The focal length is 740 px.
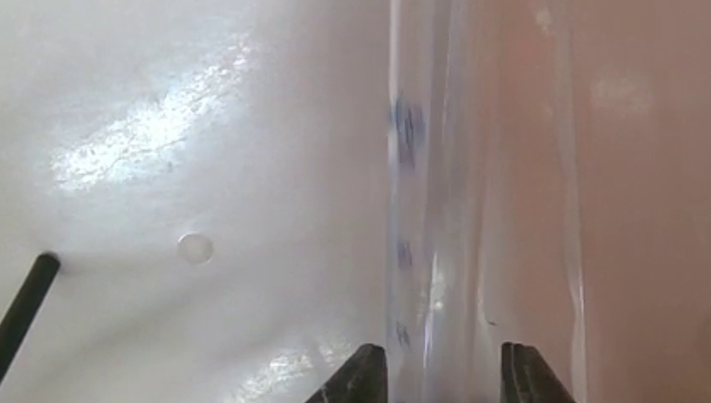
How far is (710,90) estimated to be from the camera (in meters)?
0.09

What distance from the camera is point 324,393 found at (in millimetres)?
112

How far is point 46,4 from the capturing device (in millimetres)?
182

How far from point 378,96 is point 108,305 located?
0.09 m

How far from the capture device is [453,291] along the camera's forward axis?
0.20 meters

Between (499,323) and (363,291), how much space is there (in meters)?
0.04

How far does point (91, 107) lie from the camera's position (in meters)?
0.19

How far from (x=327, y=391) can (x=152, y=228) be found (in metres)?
0.10

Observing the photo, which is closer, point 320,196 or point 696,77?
point 696,77

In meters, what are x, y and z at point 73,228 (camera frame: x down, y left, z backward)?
(0.007, 0.069, -0.198)

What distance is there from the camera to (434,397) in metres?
0.20

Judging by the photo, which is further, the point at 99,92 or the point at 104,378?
the point at 104,378

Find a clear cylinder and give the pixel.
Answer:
(434, 157)

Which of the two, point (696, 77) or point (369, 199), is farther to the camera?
point (369, 199)

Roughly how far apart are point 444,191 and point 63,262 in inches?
3.86

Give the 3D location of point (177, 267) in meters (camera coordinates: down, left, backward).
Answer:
(0.018, 0.045, -0.201)

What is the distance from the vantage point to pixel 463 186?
0.19 metres

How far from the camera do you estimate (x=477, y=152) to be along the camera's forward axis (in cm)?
18.6
